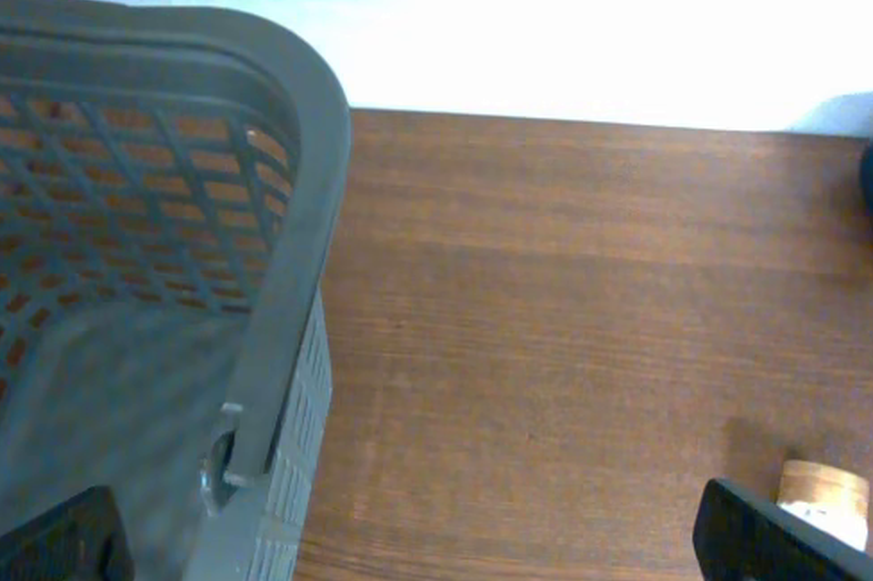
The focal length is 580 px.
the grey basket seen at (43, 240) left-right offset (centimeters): left by 25.2
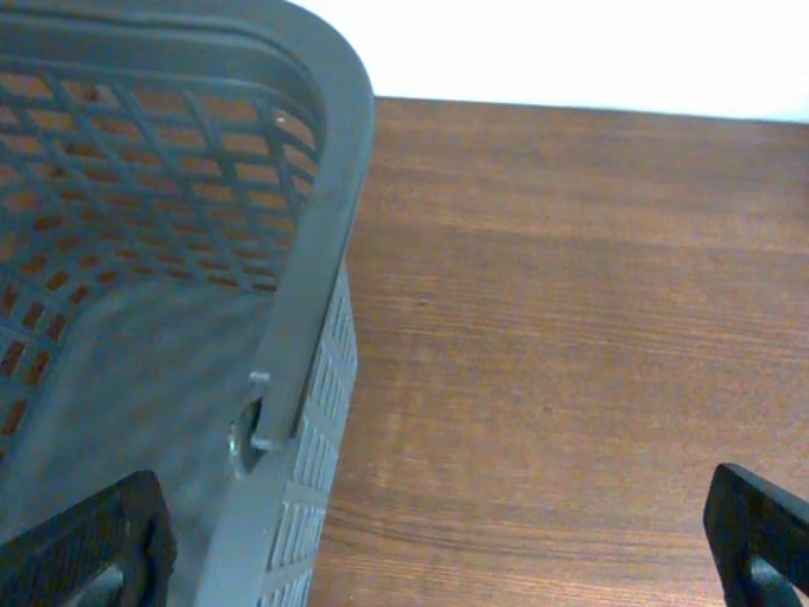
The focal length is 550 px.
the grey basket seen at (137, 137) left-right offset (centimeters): left by 16.2
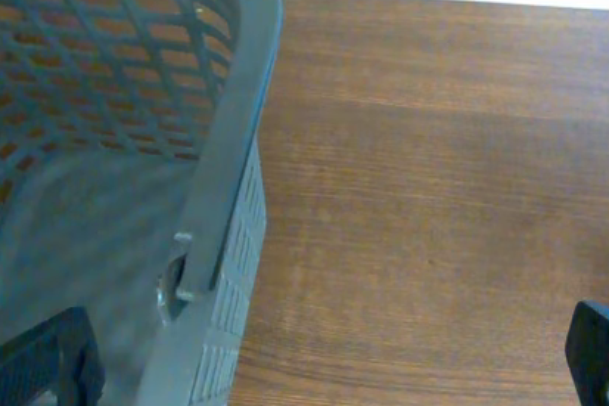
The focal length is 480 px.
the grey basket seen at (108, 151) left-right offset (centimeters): left by 22.3
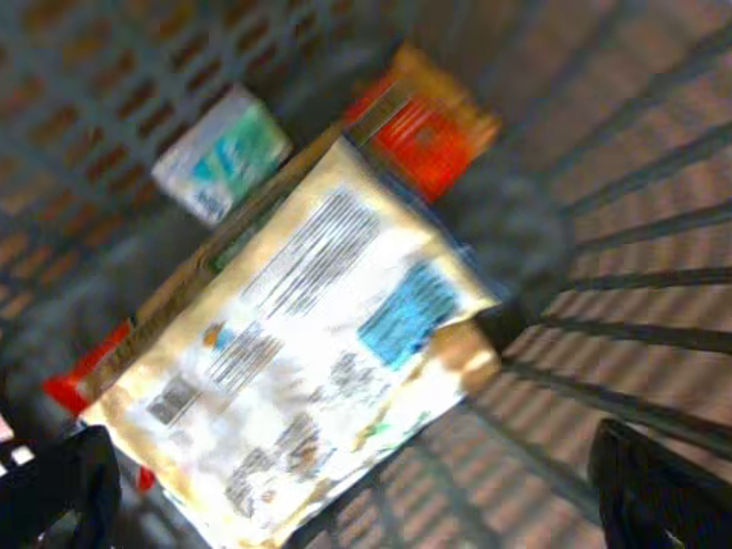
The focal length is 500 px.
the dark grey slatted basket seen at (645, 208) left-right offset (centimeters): right by 15.4
